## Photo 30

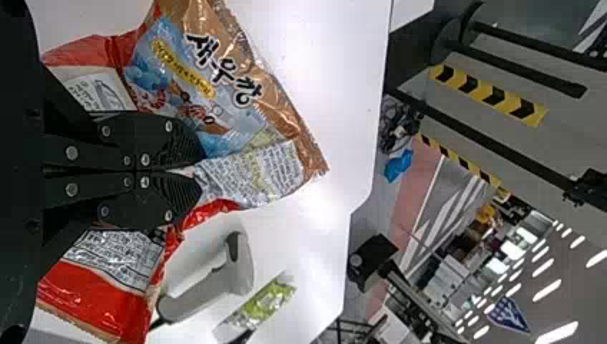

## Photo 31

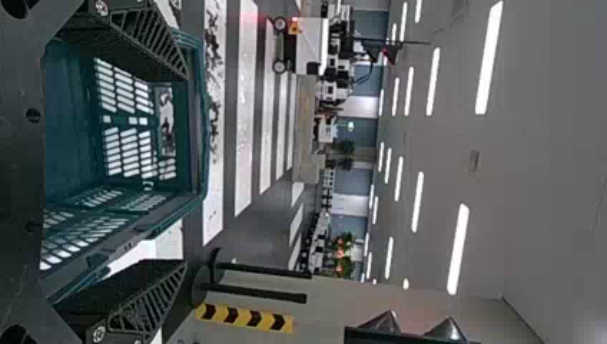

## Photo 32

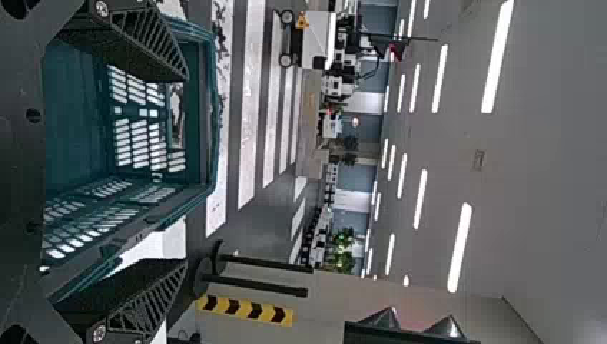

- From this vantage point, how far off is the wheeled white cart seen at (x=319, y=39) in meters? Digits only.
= 4.07
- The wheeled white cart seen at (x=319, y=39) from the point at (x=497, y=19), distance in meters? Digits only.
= 2.17
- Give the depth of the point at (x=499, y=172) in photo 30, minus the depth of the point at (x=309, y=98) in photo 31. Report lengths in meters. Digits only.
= -5.09
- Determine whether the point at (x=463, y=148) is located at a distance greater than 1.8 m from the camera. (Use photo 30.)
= Yes.
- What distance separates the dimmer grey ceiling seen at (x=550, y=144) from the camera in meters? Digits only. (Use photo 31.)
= 2.41
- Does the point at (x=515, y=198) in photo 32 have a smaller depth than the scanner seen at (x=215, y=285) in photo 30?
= No.
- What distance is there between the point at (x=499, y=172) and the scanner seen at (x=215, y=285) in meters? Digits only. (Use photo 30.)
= 2.42
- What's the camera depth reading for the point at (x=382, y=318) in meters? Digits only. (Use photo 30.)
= 3.25
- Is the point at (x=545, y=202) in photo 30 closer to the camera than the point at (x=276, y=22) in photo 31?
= Yes.
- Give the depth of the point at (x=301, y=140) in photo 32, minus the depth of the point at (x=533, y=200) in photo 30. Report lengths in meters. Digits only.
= 4.56
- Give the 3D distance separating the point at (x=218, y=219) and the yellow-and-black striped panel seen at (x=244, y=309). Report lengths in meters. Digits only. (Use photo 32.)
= 0.78
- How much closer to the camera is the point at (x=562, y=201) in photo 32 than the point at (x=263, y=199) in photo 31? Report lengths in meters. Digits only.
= 2.15
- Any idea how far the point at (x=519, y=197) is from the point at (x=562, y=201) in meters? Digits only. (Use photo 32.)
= 0.54
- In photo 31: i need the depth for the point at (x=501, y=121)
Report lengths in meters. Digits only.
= 3.20
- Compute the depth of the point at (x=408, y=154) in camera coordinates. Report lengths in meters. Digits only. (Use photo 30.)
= 2.81
